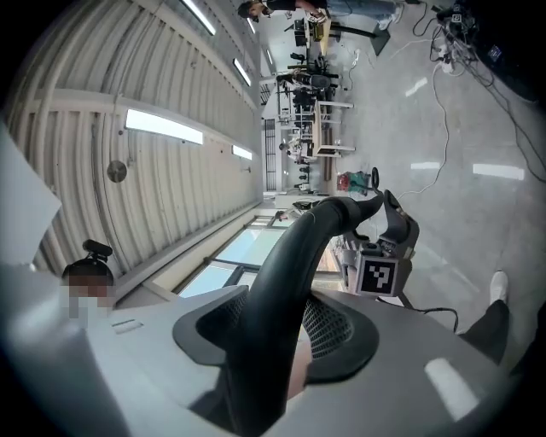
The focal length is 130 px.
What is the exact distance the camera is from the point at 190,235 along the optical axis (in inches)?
75.67

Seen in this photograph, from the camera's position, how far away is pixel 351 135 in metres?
2.08

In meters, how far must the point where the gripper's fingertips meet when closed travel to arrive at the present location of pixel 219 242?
2.53

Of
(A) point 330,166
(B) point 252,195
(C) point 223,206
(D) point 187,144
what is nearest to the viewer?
(D) point 187,144

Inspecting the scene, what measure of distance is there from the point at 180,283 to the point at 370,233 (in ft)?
9.05

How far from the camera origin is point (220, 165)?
2.69 meters

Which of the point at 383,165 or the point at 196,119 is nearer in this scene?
the point at 383,165

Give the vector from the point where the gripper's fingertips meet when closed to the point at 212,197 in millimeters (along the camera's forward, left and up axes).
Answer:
(2447, 1253, 580)

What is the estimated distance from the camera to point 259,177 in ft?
16.21

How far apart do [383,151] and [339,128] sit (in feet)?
7.04

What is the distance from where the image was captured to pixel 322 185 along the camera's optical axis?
15.027 feet

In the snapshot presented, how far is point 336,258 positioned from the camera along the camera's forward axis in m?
1.91

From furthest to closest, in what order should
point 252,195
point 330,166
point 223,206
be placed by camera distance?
point 252,195
point 330,166
point 223,206

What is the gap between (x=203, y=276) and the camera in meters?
1.69

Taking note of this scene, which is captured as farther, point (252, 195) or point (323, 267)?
point (252, 195)

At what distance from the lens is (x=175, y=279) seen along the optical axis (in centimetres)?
137.1

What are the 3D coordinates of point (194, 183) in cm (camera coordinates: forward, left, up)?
(202.0, 136.5, 68.0)

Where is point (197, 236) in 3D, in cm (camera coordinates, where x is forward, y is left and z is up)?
(193.6, 123.1, -23.5)

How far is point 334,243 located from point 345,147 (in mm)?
1786

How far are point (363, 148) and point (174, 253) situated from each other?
3.26m

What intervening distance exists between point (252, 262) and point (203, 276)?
77.2 centimetres

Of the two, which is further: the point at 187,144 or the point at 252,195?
the point at 252,195

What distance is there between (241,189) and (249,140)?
1907mm

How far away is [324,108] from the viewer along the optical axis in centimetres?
320.2

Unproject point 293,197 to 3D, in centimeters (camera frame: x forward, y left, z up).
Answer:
(378.9, -61.5, 74.7)

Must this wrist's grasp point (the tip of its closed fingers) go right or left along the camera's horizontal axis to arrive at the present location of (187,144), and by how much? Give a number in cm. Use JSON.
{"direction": "left", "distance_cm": 139.4}

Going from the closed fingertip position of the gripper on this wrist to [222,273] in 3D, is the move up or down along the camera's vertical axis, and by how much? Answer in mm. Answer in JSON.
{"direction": "down", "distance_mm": 703}
